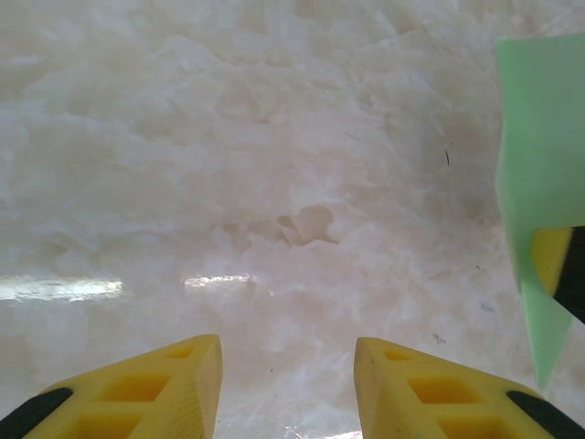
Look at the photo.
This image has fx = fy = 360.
The green paper @ (541, 164), left or right of the fingertips, and how much?
A: right 14.1 centimeters
B: left 14.1 centimeters
-> A
Would a 9 centimeters advance of the TCP along its approach vector fall short of the green paper @ (541, 164)?
A: No
B: Yes
-> B
Up-down offset from the TCP line to the green paper @ (541, 164), per the wrist camera?
-> up 1.4 centimeters
